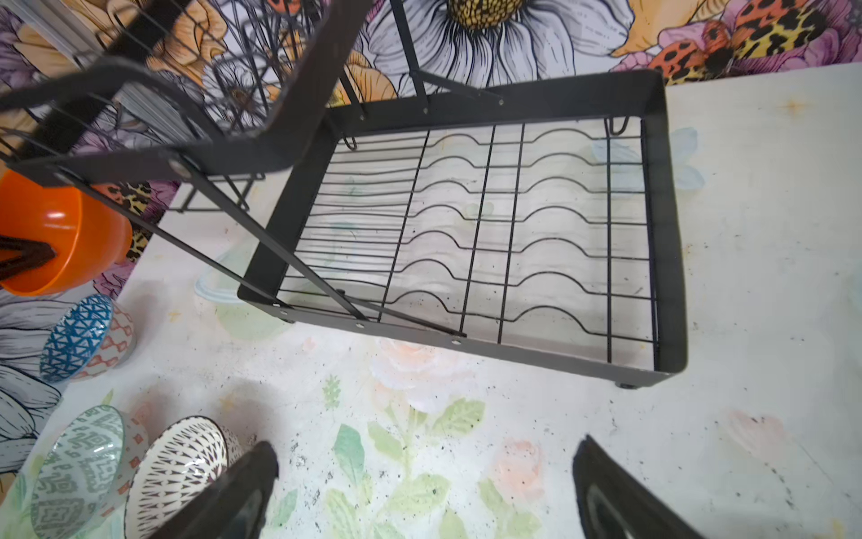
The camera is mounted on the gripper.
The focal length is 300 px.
Operator: From the viewpoint of someone looking out from the camera, is the white lattice bowl at (193,452) on their left or right?
Robot: left
Operator: After exchanging the two side halves of this picture, would the left half contain the part of the orange bowl at (82,227)?
Robot: no
